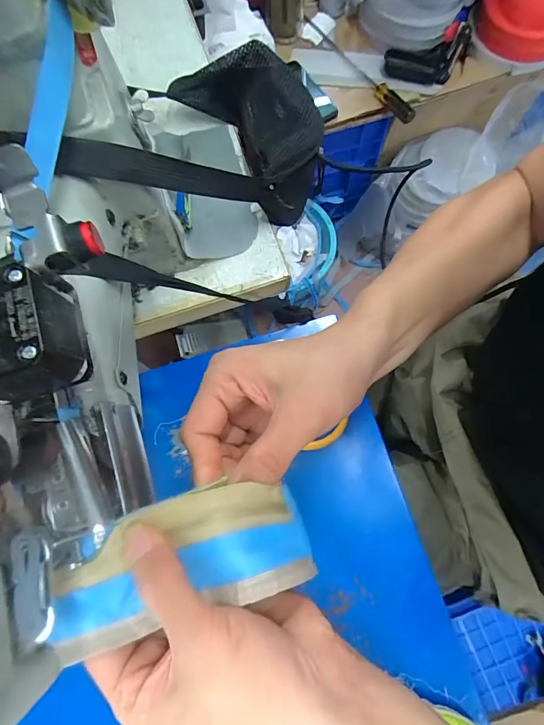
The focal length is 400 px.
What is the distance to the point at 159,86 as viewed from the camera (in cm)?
50.6

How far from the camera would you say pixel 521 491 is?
469 millimetres

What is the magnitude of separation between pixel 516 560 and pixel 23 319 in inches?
20.32

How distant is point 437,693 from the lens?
16.41 inches

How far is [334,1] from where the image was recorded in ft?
2.73

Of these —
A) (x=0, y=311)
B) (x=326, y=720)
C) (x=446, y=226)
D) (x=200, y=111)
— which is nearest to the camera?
(x=0, y=311)

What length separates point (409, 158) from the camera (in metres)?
0.99

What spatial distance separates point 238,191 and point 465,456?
0.39m

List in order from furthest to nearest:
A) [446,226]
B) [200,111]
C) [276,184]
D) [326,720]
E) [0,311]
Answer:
[200,111] > [276,184] > [446,226] > [326,720] > [0,311]

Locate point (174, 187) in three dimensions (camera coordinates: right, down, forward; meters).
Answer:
(-0.080, -0.144, 0.320)

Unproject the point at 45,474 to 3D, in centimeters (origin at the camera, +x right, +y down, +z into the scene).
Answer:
(-12.2, 6.0, 21.7)

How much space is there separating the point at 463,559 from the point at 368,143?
35.13 inches

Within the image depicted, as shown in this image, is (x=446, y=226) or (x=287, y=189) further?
(x=287, y=189)

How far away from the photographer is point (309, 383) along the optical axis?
0.23 m

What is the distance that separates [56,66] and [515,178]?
0.33m

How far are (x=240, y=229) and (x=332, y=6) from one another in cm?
76.2

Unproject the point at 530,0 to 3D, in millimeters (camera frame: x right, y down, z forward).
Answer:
(497, -699, 738)

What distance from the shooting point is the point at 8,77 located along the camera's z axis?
226 mm

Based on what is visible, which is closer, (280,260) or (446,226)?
(446,226)

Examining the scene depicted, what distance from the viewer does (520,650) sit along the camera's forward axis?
70.9 centimetres

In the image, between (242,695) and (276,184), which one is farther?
(276,184)

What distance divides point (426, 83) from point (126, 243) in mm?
812

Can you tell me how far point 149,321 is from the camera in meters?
0.42
